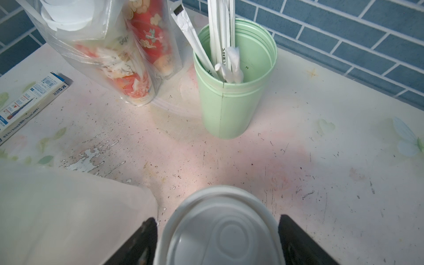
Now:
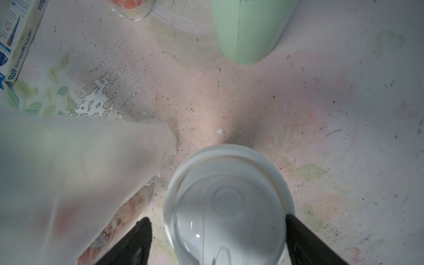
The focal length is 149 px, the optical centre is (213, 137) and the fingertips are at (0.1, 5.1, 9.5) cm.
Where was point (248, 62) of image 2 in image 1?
[228, 137]
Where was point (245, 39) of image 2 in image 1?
[226, 120]
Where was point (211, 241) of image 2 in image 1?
out of view
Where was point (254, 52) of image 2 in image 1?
[233, 130]
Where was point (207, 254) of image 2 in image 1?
out of view
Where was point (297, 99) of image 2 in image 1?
[271, 166]
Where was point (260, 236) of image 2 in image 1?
out of view
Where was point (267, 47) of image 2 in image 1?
[242, 126]
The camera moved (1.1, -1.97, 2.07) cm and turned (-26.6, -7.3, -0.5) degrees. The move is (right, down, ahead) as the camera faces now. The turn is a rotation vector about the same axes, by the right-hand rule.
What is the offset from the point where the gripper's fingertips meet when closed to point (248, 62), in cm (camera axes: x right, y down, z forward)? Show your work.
In image 1: (228, 137)
Lens distortion: small
Corrected for the turn = (228, 137) rotated by (26.6, 7.3, 0.5) degrees = (251, 62)
Parallax in x = 251 − 248 = 3 px, too small to triangulate
Estimated depth ≈ 24.8 cm
Right of the camera ≈ 5.7 cm
Down from the camera ≈ -11.6 cm
From the fingertips = (right, down, depth) − fingertips = (5.7, -11.6, 24.8) − (0.1, 5.1, 9.5) = (5.6, -16.7, 15.3) cm
If I closed now, would that point be between the fingertips? no
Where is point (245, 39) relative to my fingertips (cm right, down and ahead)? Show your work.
In image 1: (226, 120)
Lens distortion: small
Corrected for the turn = (226, 120) rotated by (26.6, 7.3, 0.5) degrees = (251, 39)
Parallax in x = 251 − 245 = 6 px, too small to triangulate
Estimated depth ≈ 17.9 cm
Right of the camera ≈ 3.8 cm
Down from the camera ≈ -11.0 cm
From the fingertips = (right, down, depth) − fingertips = (3.8, -11.0, 17.9) − (0.1, 5.1, 9.5) = (3.7, -16.1, 8.4) cm
If I closed now, would that point be between the fingertips? no
